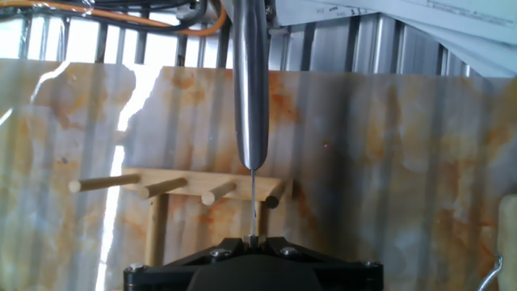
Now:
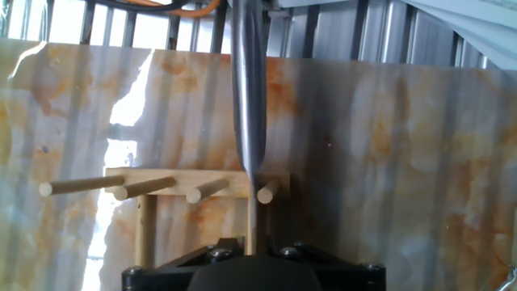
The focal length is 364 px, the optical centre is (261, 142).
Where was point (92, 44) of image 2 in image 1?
[106, 62]
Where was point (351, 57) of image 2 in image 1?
[346, 69]
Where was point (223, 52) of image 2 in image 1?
[228, 67]
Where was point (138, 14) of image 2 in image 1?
[148, 34]
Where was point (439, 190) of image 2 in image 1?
[430, 188]
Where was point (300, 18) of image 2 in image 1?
[298, 35]
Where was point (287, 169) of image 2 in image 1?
[290, 173]
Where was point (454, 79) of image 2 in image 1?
[440, 87]
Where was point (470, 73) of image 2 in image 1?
[455, 80]
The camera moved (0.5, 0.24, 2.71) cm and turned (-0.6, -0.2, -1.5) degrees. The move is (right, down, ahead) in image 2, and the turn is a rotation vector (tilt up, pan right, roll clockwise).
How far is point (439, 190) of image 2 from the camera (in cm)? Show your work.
Match in image 1: (430, 188)
Lens distortion: small
Without the rotation = (430, 188) rotated by (0.6, 0.2, 1.5) degrees = (430, 189)
Disparity in x = 430 - 439 = -9 px, too small to triangulate
Depth by eye ≈ 29.7 cm
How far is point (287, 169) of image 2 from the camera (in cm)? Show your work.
Match in image 1: (290, 173)
Lens distortion: small
Without the rotation = (290, 173) rotated by (0.6, 0.2, 1.5) degrees = (290, 170)
Disparity in x = 290 - 287 = 3 px, too small to triangulate
Depth by eye ≈ 31.0 cm
